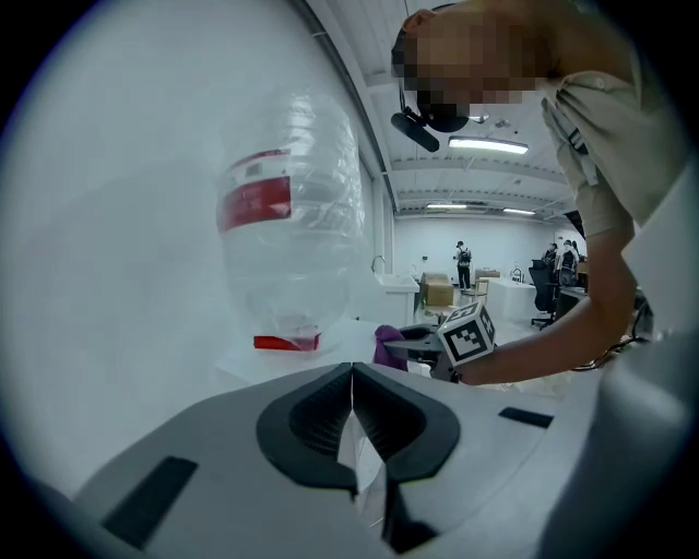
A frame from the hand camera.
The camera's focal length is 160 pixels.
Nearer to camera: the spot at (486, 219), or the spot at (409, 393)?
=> The spot at (409, 393)
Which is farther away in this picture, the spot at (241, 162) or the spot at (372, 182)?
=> The spot at (372, 182)
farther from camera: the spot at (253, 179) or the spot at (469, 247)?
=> The spot at (469, 247)
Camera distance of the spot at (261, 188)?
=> 18.4 centimetres
